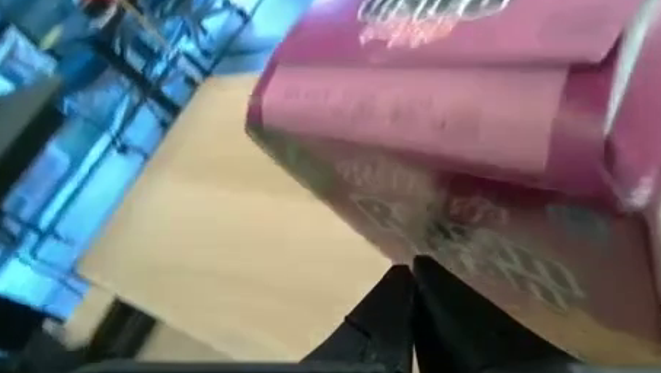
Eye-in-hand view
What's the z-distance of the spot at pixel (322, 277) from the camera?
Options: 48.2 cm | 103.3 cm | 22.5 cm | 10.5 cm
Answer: 22.5 cm
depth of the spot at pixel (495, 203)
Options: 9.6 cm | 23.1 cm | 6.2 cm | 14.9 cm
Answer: 6.2 cm
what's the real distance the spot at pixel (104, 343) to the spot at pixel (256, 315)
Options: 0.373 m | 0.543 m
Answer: 0.373 m
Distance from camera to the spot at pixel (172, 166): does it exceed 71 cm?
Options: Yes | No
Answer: No
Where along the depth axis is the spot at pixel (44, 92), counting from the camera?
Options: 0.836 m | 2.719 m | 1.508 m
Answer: 0.836 m
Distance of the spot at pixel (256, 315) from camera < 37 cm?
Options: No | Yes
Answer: Yes
